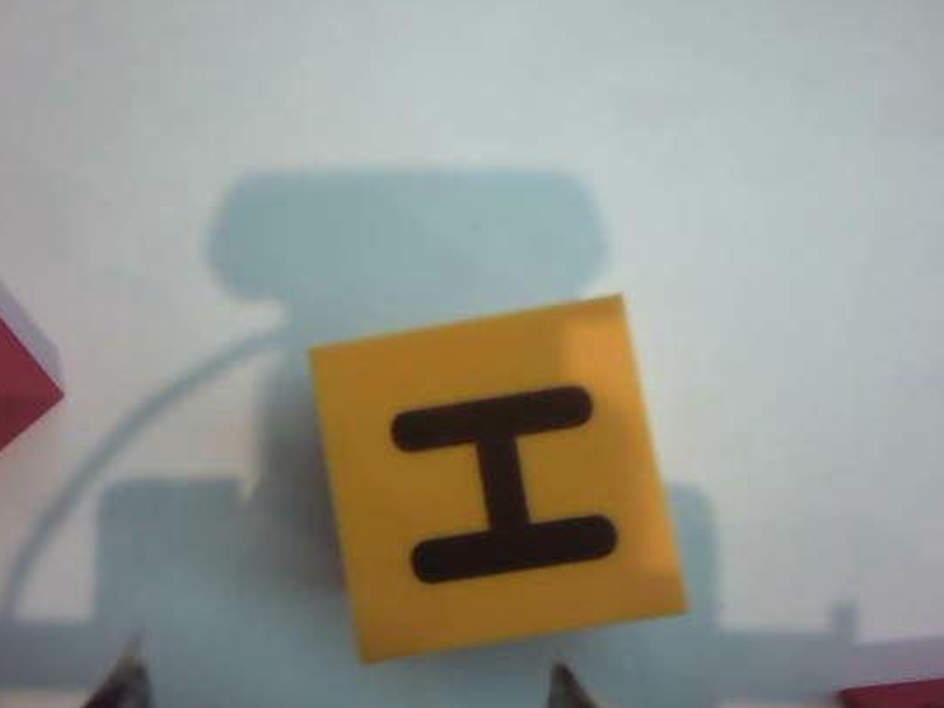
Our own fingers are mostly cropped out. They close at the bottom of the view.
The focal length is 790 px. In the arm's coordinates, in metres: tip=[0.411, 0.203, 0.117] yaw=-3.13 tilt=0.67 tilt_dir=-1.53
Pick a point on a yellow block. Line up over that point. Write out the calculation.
Yellow block: pixel (500, 470)
Spot straight below the gripper: (367, 638)
Gap right in the picture ≈ 0.019 m
Gap up in the picture ≈ 0.025 m
Picture right, in the arm's axes = (cos(yaw), sin(yaw)) = (cos(-3.13), sin(-3.13)) = (-1.000, -0.012)
Picture up, in the arm's axes = (-sin(yaw), cos(yaw)) = (0.012, -1.000)
Move = gap right × picture right + gap up × picture up = 0.019 × (-1.000, -0.012) + 0.025 × (0.012, -1.000) = (-0.019, -0.025) m
Target = tip + move = (0.411, 0.203) + (-0.019, -0.025) = (0.392, 0.178) m
Distance to move = √((-0.019)² + (-0.025)²) = 0.031 m
Lined up to begin with (within 0.02 m)? 0.031 ≥ 0.02, so no
